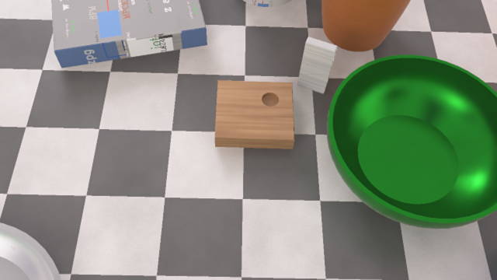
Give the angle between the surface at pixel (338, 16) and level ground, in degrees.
83°
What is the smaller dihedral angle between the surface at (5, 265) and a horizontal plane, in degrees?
0°
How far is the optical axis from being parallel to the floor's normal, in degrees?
31°
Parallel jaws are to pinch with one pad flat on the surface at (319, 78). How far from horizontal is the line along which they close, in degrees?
0°
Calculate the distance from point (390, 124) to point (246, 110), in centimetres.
11.5 cm
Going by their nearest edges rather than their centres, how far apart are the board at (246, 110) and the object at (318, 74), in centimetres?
0.9 cm
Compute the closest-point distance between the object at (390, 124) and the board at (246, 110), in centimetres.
2.7 cm
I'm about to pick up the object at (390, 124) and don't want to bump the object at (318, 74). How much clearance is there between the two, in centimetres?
1.8 cm
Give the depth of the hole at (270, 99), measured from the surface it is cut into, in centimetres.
0.4 cm
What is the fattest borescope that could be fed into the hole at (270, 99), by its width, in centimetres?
1.4 cm
